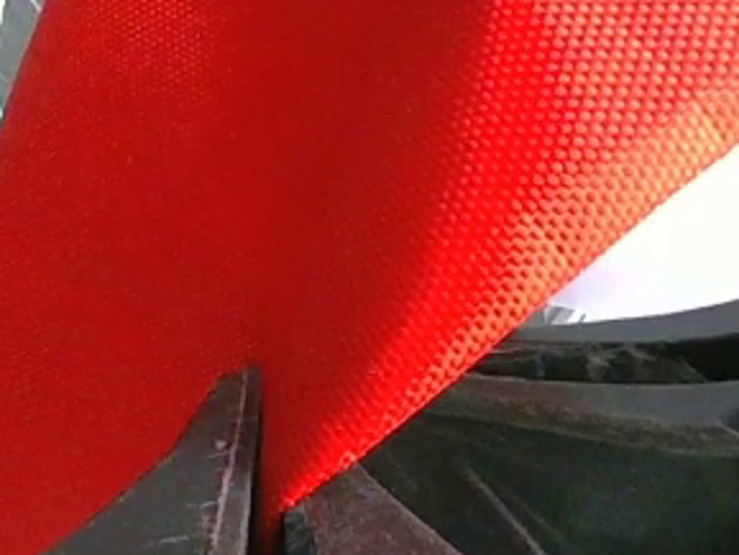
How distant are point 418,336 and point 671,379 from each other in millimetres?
84

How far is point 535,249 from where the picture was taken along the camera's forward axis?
9.4 cm

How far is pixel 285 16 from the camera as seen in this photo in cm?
12.4

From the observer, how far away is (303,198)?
11.7 centimetres

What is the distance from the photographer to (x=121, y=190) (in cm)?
14.5

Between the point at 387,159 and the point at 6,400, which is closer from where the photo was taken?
the point at 387,159

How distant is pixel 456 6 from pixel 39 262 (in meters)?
0.086

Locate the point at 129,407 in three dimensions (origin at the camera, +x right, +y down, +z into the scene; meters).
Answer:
(-0.035, 0.019, 0.142)

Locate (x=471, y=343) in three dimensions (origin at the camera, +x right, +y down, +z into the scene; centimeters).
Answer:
(0.9, 0.6, 9.6)

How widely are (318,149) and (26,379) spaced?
0.070 metres

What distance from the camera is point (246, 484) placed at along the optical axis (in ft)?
0.329

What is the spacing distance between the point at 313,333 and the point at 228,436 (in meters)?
0.016

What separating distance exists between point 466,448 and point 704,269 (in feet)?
1.658

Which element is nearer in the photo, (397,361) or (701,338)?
(397,361)

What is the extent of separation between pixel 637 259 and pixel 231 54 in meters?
0.541

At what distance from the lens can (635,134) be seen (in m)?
0.093

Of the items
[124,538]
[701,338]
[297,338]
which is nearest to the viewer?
[124,538]

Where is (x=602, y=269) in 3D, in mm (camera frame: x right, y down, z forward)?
(147, -5, 656)

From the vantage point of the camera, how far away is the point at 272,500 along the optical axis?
0.330 ft

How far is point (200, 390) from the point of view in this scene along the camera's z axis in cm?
13.2

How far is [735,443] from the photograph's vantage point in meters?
0.134

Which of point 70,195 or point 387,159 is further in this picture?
point 70,195

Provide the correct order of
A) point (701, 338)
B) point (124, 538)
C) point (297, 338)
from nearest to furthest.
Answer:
point (124, 538) → point (297, 338) → point (701, 338)
